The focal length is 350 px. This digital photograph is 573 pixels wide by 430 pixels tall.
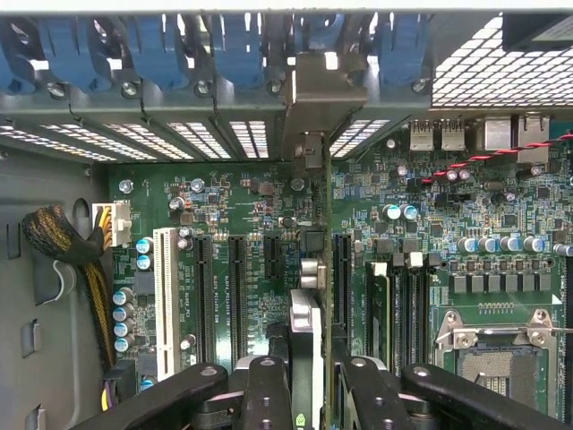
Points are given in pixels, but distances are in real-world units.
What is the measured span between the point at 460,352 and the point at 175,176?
0.202 meters

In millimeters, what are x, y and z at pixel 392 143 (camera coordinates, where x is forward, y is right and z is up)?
(201, 61, 43)

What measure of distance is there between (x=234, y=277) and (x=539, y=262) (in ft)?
0.613

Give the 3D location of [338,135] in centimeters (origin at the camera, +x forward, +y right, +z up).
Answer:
(13.8, 2.1, 3.3)

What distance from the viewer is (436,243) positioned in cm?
21.2

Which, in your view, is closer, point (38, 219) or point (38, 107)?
point (38, 107)

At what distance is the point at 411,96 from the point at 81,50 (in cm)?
8.8

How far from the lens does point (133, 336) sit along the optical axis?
0.207 m

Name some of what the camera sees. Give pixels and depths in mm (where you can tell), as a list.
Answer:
- motherboard (430, 206): 212 mm
- gpu (309, 295)
- empty cpu socket (496, 358): 214 mm
- silver bracket (309, 89): 96 mm
- blue retaining clips (162, 49): 84 mm

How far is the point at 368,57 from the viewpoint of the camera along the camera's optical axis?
0.100 m

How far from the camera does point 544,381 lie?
216 mm

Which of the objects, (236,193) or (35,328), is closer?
(35,328)

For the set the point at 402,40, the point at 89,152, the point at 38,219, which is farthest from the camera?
the point at 89,152

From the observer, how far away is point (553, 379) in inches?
8.52

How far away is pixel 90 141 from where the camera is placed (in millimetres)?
141

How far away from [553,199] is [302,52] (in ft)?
0.664

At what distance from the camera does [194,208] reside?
208 millimetres

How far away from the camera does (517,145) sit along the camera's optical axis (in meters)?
0.184
